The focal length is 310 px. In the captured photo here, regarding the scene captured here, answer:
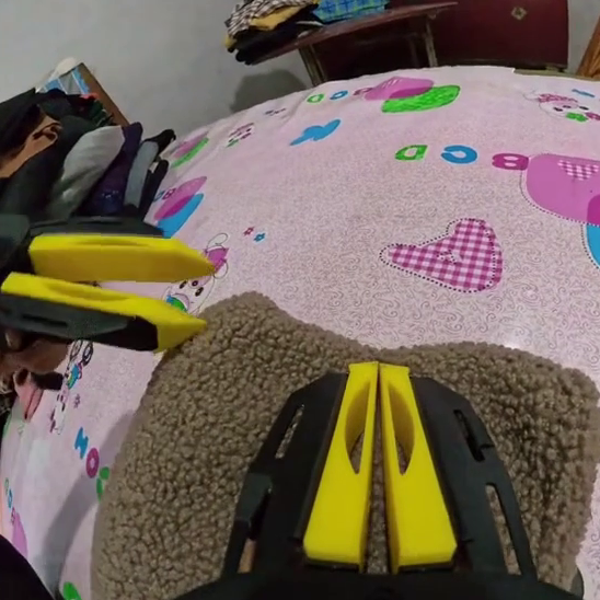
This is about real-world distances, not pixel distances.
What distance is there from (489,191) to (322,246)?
175 mm

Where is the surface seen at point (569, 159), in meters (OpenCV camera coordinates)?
(0.280, -0.179, 0.241)

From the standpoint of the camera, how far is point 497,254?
0.693 feet

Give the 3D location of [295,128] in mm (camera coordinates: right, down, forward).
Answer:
(-25, -335, 574)

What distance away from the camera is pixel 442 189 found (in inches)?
11.19

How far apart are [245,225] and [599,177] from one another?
42.0 centimetres

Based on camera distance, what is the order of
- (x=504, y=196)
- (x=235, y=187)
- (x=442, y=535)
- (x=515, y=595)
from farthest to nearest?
(x=235, y=187), (x=504, y=196), (x=442, y=535), (x=515, y=595)

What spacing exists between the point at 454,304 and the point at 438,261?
47 millimetres

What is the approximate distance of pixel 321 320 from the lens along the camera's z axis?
252mm

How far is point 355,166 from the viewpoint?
38.0cm

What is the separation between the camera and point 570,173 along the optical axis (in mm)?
228

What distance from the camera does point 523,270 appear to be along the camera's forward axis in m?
0.192

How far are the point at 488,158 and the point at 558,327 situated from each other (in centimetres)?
22.8

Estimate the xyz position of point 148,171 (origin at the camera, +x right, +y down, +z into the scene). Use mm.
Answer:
(-406, -342, 755)

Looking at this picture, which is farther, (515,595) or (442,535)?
(442,535)

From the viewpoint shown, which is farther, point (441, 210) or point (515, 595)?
point (441, 210)

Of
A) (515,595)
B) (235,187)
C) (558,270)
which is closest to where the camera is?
(515,595)

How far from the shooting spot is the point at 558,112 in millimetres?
303

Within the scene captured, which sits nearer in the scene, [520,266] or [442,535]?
[442,535]

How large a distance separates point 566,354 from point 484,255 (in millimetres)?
103

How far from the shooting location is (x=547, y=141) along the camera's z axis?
0.271 metres

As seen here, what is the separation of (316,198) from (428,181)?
0.131 metres

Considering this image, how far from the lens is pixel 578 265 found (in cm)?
17.2
